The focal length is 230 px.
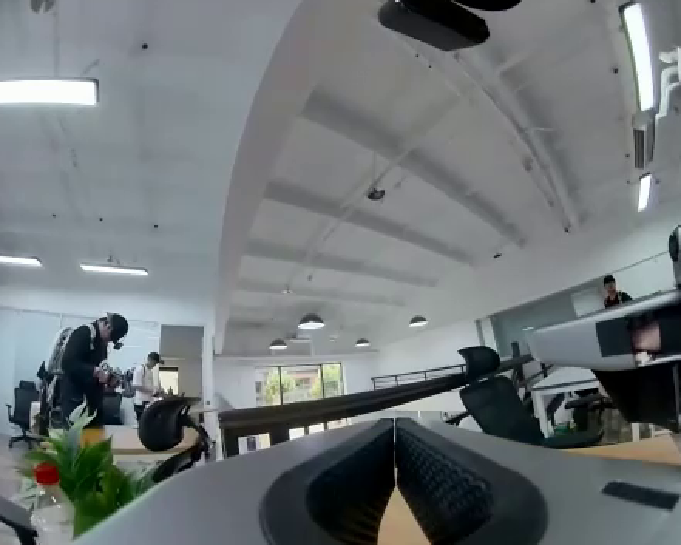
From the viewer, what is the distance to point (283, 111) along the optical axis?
0.957m

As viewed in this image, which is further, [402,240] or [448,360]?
[448,360]

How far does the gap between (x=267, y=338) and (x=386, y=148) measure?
19.411 ft

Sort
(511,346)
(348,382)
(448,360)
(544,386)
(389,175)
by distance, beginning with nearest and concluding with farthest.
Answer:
(544,386), (389,175), (511,346), (448,360), (348,382)

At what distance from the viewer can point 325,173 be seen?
126.19 inches

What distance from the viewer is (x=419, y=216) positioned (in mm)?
4138

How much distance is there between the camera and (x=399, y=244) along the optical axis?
4.790m

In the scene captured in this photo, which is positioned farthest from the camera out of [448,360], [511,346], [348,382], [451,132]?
[348,382]

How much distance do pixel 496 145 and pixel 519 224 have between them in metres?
2.338

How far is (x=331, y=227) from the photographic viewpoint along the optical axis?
165.15 inches

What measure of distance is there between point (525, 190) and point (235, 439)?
4.631 metres

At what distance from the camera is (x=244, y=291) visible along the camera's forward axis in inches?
220.31

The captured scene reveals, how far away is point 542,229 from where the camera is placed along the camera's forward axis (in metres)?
3.971

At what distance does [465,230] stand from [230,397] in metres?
7.131

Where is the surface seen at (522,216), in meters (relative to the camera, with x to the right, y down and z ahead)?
(3.499, -1.241, 3.720)

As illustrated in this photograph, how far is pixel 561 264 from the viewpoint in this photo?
12.211 ft

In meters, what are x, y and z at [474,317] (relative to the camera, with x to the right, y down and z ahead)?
(3.382, 1.085, 5.167)

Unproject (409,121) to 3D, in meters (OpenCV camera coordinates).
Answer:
(0.706, -1.748, 2.393)

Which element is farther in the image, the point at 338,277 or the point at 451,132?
the point at 338,277

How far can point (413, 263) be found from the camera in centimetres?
557.0

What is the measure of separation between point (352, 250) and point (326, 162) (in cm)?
220.3

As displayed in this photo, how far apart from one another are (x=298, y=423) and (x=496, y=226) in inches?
182.44

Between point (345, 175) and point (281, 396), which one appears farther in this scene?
point (281, 396)
